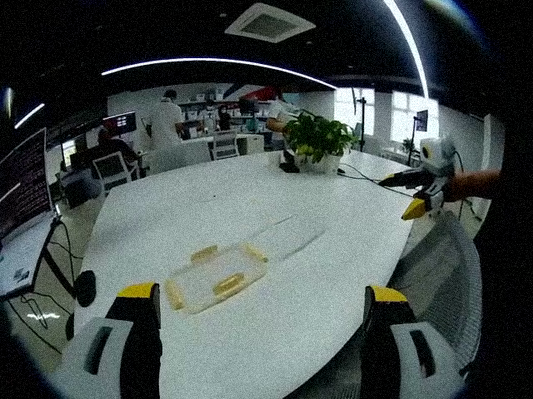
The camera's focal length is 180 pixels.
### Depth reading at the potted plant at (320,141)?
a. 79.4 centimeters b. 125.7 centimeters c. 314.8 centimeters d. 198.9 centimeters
a

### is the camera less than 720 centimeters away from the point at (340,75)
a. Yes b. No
a

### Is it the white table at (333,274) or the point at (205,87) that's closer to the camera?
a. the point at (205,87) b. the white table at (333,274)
b

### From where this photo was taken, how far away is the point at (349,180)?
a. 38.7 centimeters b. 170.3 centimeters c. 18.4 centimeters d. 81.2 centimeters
d

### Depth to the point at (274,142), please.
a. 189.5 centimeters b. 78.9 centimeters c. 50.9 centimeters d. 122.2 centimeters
a

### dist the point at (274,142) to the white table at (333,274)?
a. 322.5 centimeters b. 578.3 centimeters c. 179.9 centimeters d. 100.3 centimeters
c

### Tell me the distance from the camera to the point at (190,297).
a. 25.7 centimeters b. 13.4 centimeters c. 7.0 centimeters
a

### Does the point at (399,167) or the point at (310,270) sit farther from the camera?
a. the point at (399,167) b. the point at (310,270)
a

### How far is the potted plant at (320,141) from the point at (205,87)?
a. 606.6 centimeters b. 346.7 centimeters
a

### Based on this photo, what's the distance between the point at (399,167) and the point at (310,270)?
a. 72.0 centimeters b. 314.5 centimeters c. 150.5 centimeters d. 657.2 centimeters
c

